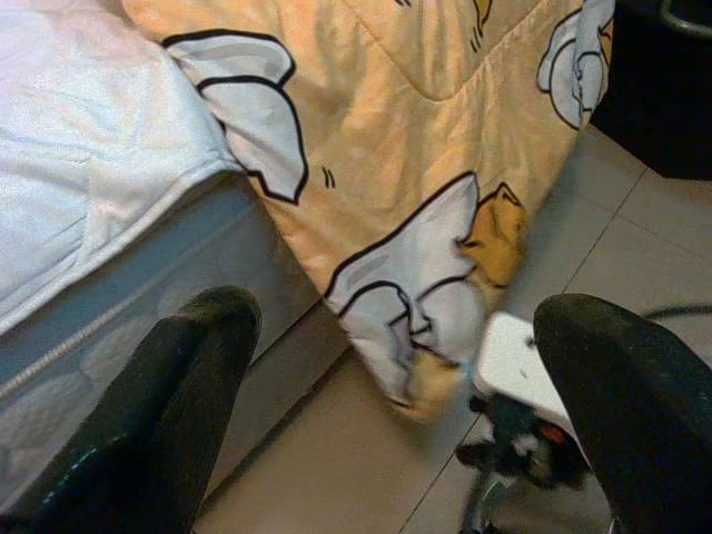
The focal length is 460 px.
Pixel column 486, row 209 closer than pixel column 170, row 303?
Nope.
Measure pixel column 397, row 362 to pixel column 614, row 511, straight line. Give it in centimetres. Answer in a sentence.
The 3D distance between pixel column 397, row 362 and pixel column 614, row 511 comes to 35.1 cm.
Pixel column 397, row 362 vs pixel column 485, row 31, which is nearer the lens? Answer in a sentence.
For pixel column 397, row 362 versus pixel column 485, row 31, closer to the camera is pixel column 397, row 362.
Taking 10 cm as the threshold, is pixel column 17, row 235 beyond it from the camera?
Yep.
